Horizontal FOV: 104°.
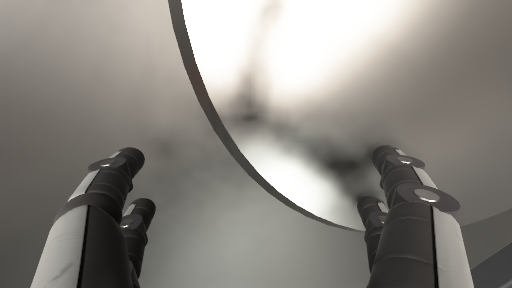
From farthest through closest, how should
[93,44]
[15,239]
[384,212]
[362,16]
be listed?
1. [15,239]
2. [93,44]
3. [384,212]
4. [362,16]

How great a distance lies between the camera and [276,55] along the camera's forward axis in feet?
0.337

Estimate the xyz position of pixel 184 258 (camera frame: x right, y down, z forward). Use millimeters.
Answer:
(-75, 121, 213)

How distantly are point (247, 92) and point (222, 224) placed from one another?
0.147 metres

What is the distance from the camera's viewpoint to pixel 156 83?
15.4 cm

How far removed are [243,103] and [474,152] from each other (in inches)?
6.10

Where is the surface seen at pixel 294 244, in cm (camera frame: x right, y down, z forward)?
(4.2, 11.0, 22.2)

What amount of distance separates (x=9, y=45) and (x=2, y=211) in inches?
5.58

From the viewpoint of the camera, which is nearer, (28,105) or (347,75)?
(347,75)

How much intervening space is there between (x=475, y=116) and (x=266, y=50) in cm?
13.4

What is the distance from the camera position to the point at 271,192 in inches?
5.45

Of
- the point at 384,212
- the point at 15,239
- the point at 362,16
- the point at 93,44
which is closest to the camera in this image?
the point at 362,16

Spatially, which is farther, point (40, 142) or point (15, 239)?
point (15, 239)

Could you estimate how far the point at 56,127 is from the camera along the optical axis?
6.20 inches

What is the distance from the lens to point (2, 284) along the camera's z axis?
201 mm

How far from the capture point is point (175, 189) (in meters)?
0.185

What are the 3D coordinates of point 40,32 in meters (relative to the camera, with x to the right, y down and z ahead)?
(-0.145, -0.075, 0.136)

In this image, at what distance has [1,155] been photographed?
160 millimetres

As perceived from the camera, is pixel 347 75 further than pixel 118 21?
No

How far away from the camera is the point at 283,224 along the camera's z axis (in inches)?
8.31

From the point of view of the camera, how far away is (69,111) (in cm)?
15.4

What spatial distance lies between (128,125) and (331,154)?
0.508 ft

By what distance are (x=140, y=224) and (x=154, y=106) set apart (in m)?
0.089
